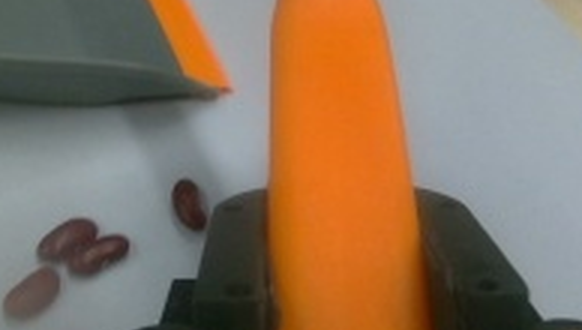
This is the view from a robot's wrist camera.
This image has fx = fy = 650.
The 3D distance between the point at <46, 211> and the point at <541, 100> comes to 180 mm.
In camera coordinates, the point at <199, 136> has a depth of 200 mm.
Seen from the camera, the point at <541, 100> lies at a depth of 247 mm.
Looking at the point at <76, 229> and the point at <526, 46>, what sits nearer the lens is the point at <76, 229>.
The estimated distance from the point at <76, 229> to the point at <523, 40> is 194 mm.
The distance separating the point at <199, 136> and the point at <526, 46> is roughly 146 mm.
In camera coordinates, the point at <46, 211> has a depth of 171 mm.
